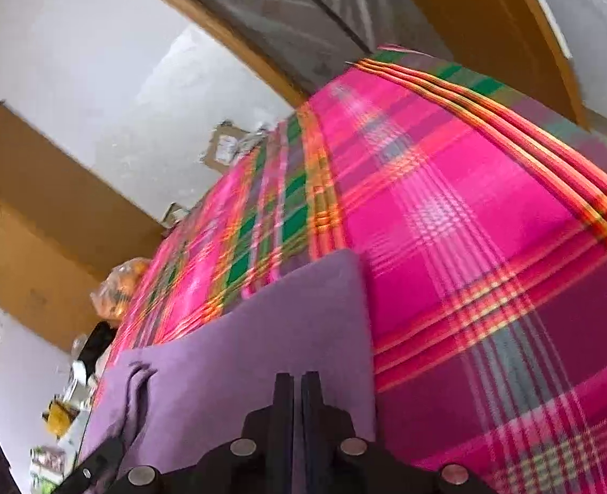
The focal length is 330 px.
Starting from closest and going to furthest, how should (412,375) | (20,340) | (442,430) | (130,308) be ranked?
1. (442,430)
2. (412,375)
3. (130,308)
4. (20,340)

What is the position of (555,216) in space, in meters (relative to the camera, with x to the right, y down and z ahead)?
(0.110, -0.018, 0.112)

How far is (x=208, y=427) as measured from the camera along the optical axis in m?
0.162

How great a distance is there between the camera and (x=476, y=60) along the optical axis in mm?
1129

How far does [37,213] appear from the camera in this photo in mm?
1080

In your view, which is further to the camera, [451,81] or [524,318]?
[451,81]

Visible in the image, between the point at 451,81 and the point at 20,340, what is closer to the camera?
the point at 451,81

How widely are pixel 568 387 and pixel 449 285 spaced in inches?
2.80

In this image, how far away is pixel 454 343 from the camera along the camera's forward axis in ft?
0.377

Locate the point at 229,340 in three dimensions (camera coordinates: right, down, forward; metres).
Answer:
(-0.045, 0.057, 0.191)

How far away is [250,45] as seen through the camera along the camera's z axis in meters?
1.246

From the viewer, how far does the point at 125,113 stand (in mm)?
1338

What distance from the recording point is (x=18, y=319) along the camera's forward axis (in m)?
1.336

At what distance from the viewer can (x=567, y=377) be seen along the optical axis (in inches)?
2.90

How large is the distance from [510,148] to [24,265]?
5.633 ft

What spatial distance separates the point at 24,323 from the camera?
4.442 ft

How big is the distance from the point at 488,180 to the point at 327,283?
10.5 cm

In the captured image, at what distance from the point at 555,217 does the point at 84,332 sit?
1851 mm

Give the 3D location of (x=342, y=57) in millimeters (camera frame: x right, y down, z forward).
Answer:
(201, -987, 1480)

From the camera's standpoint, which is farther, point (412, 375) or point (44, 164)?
point (44, 164)

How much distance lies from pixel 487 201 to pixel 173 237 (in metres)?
0.732

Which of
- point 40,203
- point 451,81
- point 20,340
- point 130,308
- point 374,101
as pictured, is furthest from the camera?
point 20,340

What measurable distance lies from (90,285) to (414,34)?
1.976 metres
